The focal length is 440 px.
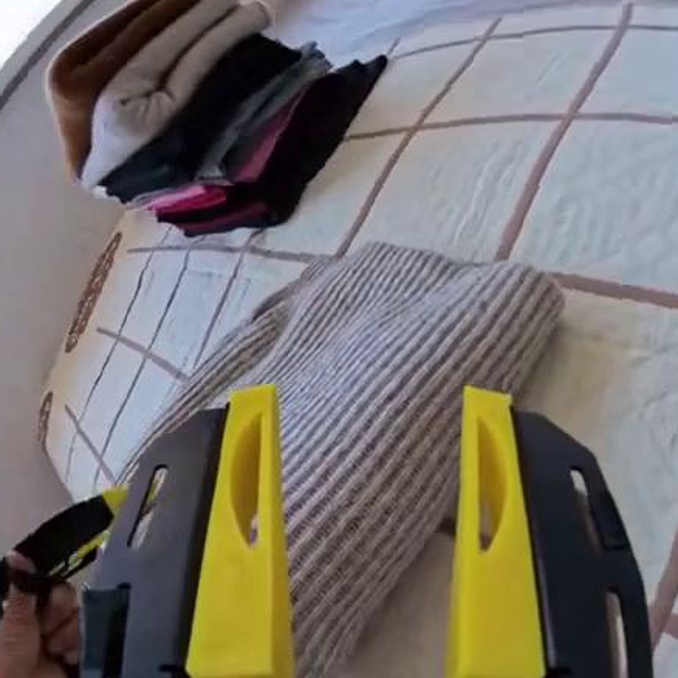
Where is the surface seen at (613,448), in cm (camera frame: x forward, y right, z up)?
(20.4, 15.2, -5.3)

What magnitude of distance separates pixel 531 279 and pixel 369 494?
0.160 metres

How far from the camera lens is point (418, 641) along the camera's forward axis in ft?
0.673

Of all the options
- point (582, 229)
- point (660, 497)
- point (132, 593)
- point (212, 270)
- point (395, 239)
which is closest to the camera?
point (132, 593)

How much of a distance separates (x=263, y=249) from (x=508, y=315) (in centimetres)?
37.2

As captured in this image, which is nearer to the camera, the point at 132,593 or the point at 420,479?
the point at 132,593

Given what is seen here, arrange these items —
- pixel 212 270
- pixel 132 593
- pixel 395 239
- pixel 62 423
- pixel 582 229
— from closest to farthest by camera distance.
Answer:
1. pixel 132 593
2. pixel 582 229
3. pixel 395 239
4. pixel 212 270
5. pixel 62 423

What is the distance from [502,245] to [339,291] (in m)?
0.135

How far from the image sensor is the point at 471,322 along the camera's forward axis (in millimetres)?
243

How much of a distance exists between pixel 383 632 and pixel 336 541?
0.086m

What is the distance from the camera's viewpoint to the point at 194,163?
50.2 centimetres

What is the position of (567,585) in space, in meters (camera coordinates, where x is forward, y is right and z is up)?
(0.060, 0.040, -0.041)

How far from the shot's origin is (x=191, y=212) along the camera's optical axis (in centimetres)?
65.1

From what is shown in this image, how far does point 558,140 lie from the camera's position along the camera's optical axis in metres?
0.341

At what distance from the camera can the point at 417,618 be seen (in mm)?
213

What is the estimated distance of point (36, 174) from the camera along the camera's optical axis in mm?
1032

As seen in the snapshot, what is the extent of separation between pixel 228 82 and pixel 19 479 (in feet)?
3.995

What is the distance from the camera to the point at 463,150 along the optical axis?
405 millimetres

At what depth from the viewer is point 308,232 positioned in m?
0.503

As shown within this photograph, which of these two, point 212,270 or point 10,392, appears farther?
point 10,392

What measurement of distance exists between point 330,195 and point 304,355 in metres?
0.238

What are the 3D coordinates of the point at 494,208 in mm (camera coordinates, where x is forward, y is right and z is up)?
(348, 126, 114)

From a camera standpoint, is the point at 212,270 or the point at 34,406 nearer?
the point at 212,270
